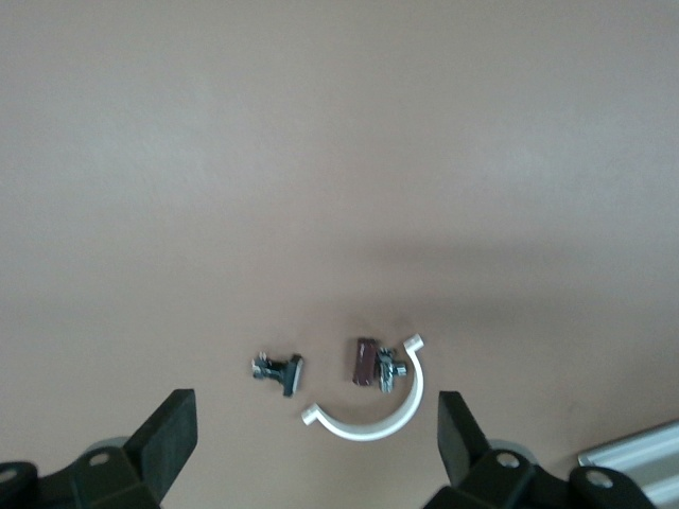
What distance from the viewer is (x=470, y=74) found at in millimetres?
531

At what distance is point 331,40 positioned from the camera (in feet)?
1.678

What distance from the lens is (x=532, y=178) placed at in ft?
1.829

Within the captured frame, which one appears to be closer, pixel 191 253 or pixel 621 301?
pixel 191 253

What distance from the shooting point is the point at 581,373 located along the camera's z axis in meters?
0.607

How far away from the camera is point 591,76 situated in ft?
1.784

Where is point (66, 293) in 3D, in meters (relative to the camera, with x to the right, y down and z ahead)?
(-0.361, 0.045, 0.532)

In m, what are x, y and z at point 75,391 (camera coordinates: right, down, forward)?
(-0.362, 0.180, 0.553)

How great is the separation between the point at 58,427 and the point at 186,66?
512mm

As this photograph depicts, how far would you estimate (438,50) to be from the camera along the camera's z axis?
20.61 inches

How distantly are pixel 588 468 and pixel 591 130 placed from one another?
57.8 centimetres

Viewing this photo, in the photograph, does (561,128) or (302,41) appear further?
(561,128)

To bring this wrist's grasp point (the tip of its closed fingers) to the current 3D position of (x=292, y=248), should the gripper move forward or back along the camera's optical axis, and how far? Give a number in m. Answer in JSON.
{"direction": "forward", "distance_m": 0.382}

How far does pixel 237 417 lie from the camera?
57.6 centimetres

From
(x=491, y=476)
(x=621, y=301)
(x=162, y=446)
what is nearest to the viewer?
(x=491, y=476)

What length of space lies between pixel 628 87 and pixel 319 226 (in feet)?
1.498

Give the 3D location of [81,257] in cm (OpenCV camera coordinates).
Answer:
(-33.8, -0.2, 52.7)

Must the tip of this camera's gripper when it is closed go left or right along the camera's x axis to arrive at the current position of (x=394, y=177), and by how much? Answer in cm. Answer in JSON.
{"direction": "right", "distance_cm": 7.8}

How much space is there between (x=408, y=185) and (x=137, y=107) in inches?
14.01

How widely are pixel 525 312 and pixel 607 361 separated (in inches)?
6.10

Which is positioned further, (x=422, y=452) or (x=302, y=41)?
(x=422, y=452)

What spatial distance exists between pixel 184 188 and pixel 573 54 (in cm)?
53.8

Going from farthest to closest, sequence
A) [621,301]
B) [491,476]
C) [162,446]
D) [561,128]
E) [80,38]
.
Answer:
[621,301], [561,128], [80,38], [162,446], [491,476]

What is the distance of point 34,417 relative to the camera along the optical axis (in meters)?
0.554

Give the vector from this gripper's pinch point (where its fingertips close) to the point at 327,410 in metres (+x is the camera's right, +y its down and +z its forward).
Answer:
(-0.012, 0.154, 0.420)

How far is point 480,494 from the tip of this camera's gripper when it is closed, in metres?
0.086

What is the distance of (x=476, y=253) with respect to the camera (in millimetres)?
567
